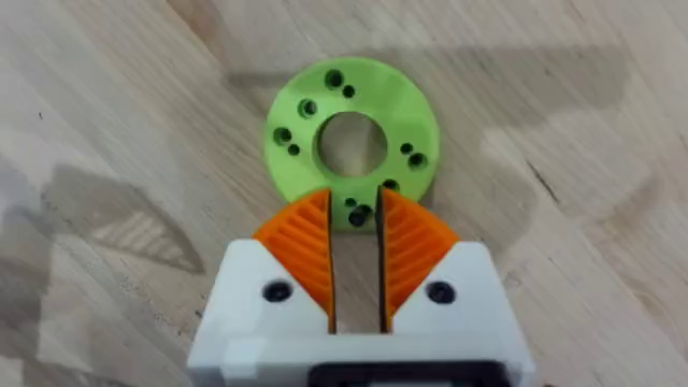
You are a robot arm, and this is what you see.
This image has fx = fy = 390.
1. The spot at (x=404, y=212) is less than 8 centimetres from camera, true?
No.
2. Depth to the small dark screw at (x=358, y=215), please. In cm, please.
Its depth is about 20.1 centimetres.
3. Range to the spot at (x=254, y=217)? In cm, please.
Maybe 23.0 centimetres.
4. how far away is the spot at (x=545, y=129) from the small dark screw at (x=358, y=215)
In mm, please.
The distance is about 108 millimetres.
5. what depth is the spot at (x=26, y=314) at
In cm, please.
I'd estimate 25.8 centimetres.
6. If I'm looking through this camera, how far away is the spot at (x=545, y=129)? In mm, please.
206 millimetres, roughly.
